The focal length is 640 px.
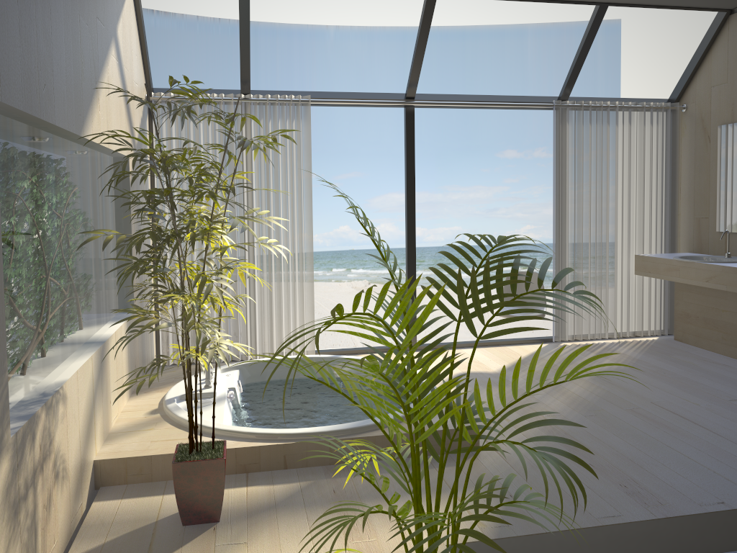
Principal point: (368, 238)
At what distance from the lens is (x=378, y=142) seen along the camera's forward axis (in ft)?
51.2

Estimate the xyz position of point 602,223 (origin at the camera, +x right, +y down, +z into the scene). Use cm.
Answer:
(203, -13, 553)

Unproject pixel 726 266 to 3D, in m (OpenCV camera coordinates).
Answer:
(2.53, 0.20, 4.51)

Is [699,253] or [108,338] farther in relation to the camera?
[699,253]

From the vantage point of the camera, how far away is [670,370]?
467 centimetres

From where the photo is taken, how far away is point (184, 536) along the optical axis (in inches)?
95.2

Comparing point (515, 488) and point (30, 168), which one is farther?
point (515, 488)

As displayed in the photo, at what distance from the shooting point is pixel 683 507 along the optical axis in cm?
259

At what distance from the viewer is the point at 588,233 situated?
5.53 metres

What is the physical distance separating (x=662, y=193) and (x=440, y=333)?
35.1 ft

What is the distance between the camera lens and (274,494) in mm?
2758

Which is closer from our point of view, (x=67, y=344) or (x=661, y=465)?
(x=67, y=344)

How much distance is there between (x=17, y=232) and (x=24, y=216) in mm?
92

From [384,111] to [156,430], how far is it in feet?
43.0

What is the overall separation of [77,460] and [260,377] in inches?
76.2

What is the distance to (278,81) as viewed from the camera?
49.6 feet

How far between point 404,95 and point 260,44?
34.8 ft

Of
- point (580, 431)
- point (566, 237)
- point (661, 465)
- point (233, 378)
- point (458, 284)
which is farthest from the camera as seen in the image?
point (566, 237)

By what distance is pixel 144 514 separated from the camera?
2.59m

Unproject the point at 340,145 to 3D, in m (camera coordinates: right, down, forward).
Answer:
(-0.67, -2.27, 15.50)

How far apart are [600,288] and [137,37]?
4223 millimetres

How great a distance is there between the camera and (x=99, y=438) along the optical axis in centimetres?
297

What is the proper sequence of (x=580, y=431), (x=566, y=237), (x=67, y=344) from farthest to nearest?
1. (x=566, y=237)
2. (x=580, y=431)
3. (x=67, y=344)
